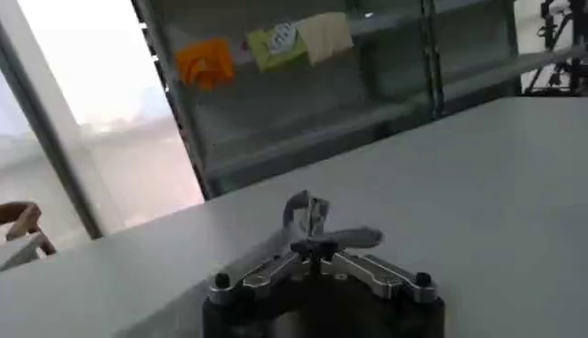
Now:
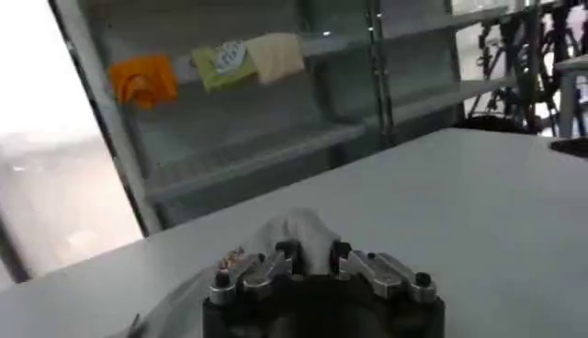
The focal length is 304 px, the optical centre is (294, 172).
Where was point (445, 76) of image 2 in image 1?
[500, 50]
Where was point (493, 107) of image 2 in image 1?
[556, 81]
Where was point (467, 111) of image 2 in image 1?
[524, 87]
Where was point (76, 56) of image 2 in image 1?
[151, 40]
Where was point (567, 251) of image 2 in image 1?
out of view
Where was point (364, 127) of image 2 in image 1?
[412, 104]
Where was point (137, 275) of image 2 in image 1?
[221, 222]
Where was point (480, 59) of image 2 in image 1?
[542, 29]
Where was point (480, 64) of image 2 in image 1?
[542, 35]
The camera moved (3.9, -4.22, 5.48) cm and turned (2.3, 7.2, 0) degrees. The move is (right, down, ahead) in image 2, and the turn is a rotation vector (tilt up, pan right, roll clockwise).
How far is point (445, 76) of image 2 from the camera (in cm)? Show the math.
Same point in image 1: (500, 50)
Lens distortion: small
Corrected for the turn = (500, 50) rotated by (-2.3, -7.2, 0) degrees = (446, 72)
Parallax in y = 72 - 76 = -4 px, too small to triangulate
Depth ~ 187.8 cm
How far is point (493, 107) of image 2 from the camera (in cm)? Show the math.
Same point in image 1: (556, 81)
Lens distortion: small
Corrected for the turn = (556, 81) rotated by (-2.3, -7.2, 0) degrees = (493, 102)
Parallax in y = 102 - 107 = -5 px, too small to triangulate
Depth ~ 206.8 cm
